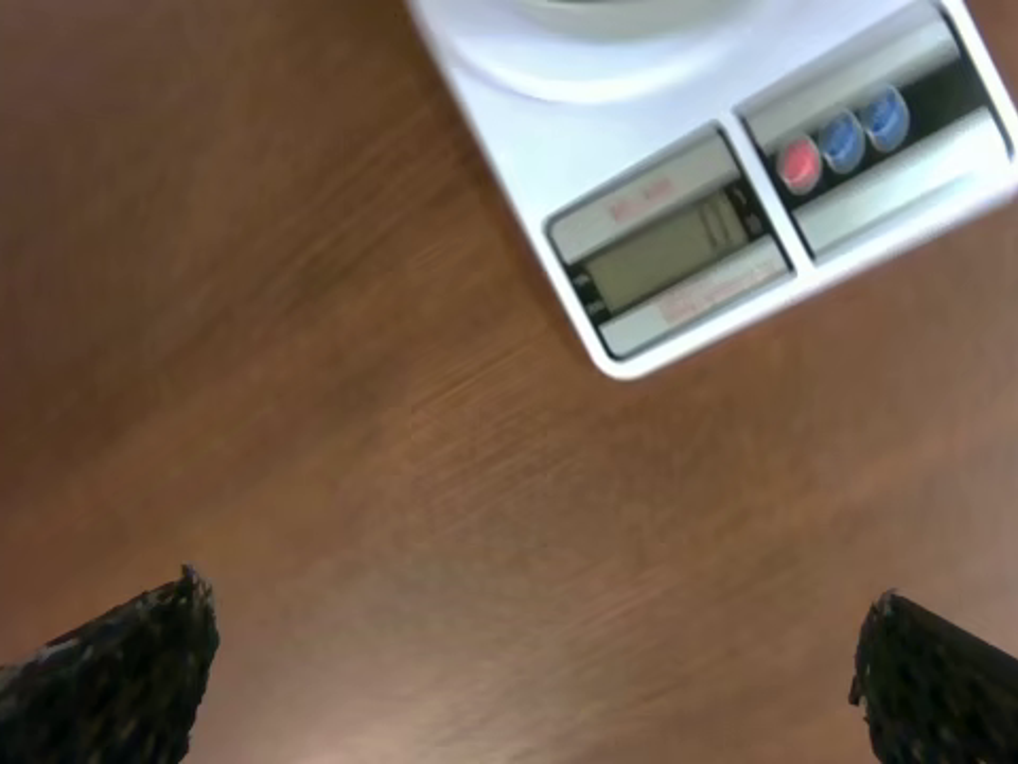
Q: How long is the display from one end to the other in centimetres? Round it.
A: 5 cm
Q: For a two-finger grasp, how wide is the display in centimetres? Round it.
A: 2 cm
